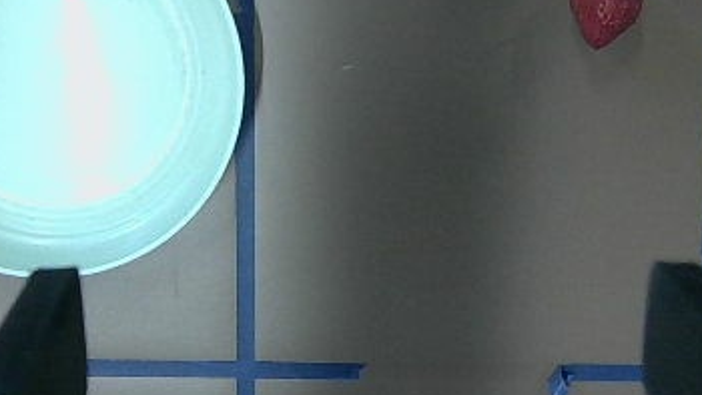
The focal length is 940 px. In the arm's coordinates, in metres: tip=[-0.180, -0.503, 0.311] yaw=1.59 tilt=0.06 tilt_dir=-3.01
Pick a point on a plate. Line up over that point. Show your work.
Plate: pixel (41, 61)
Where the gripper would land: (336, 51)
Error right in the image ≈ -0.147 m
Error up in the image ≈ -0.003 m
Image right, in the arm's axes = (cos(yaw), sin(yaw)) = (cos(1.59), sin(1.59)) = (-0.019, 1.000)
Image up, in the arm's axes = (-sin(yaw), cos(yaw)) = (-1.000, -0.019)
Move = error right · image right + error up · image up = -0.147 · (-0.019, 1.000) + (-0.003) · (-1.000, -0.019) = (0.006, -0.147) m
Target = tip + move = (-0.180, -0.503) + (0.006, -0.147) = (-0.174, -0.650) m
Length of the move = √(0.006² + (-0.147)²) = 0.147 m
Already lined up (within 0.02 m)? 0.147 ≥ 0.02, so no
